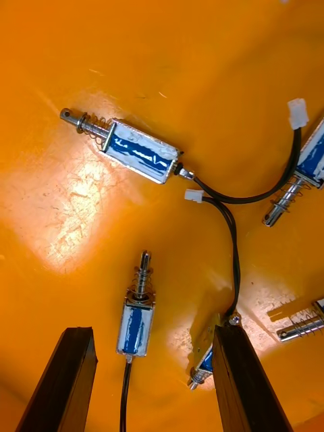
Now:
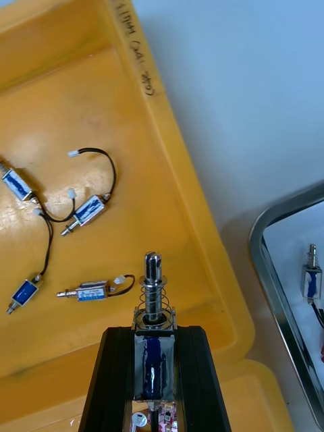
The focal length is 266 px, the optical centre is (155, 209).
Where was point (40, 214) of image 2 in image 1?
[203, 198]
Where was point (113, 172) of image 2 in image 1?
out of view
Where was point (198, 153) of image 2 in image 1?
out of view
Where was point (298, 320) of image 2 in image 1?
out of view
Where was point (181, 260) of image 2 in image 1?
out of view
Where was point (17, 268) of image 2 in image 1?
[182, 313]
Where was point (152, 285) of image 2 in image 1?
moved
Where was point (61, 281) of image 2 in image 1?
[272, 310]
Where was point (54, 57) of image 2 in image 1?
out of view
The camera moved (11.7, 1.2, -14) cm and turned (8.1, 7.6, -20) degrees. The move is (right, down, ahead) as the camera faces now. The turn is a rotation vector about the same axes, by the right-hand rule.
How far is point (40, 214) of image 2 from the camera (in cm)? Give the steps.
Same point in image 1: (203, 198)
Lens distortion: small
With the camera's turn undone = (203, 198) rotated by (-8.1, -7.6, 20) degrees = (162, 246)
Parallax in x = 162 − 40 = 122 px
Pixels from centre = 162 − 155 = 7 px
Depth = (focal length × move right − pixels from centre × move ahead) / parallax = (266 × 11.7 − 7 × (-14)) / 122 = (3112.2 − (-98)) / 122 = 3210.2 / 122 = 26.3 cm
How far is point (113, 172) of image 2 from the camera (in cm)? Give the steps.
Same point in image 1: out of view, so can't triangulate
Depth ≈ 25.6 cm
